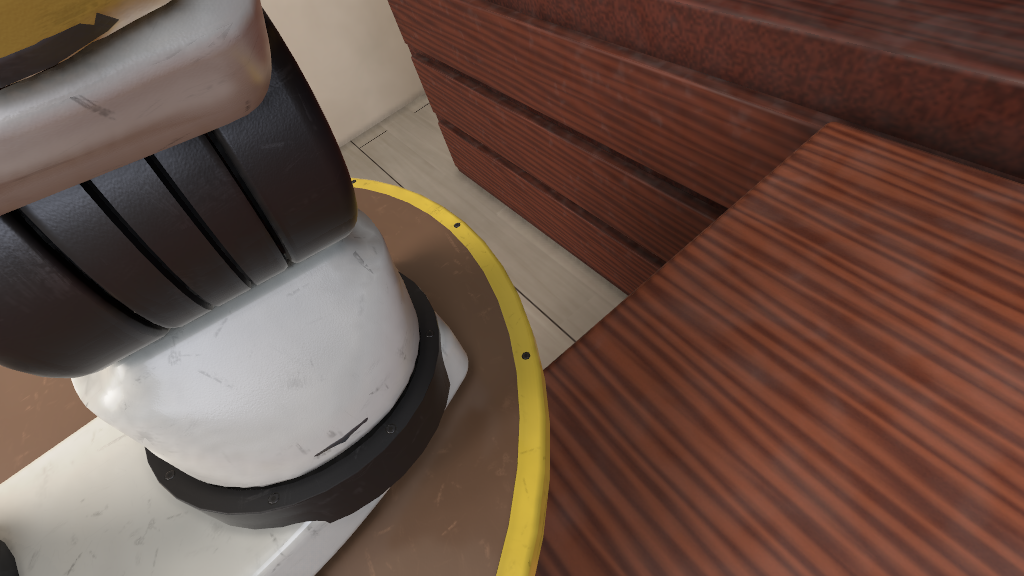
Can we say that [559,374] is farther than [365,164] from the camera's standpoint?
No

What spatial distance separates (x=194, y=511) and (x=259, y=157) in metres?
0.213

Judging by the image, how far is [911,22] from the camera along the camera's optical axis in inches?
19.47

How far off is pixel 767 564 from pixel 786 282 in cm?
23.9

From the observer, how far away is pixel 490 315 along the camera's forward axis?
33.9 cm

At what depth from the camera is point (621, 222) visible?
1.069 meters

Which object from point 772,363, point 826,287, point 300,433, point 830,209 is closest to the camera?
point 300,433

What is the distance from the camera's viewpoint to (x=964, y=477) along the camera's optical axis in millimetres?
316

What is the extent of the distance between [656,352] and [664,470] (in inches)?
4.03

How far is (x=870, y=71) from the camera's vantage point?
0.506 meters

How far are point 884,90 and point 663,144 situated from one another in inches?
12.73

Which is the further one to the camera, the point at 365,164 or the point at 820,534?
the point at 365,164

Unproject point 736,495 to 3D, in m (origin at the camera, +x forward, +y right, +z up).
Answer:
(0.340, 0.164, -0.152)

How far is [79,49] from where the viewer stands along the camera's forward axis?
2.64 inches

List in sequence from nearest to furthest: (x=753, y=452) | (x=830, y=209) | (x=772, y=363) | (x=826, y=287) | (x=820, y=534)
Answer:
(x=820, y=534) < (x=753, y=452) < (x=772, y=363) < (x=826, y=287) < (x=830, y=209)

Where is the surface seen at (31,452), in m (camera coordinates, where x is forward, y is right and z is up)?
(0.361, -0.374, -0.128)

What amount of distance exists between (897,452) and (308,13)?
2.213 metres

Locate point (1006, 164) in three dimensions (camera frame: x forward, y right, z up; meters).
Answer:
(0.464, 0.494, 0.123)

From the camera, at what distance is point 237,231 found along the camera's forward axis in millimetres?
151

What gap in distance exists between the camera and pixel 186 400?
0.189m

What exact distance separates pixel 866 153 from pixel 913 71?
8.8 cm

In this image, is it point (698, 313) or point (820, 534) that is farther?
point (698, 313)

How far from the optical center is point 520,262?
5.068 feet
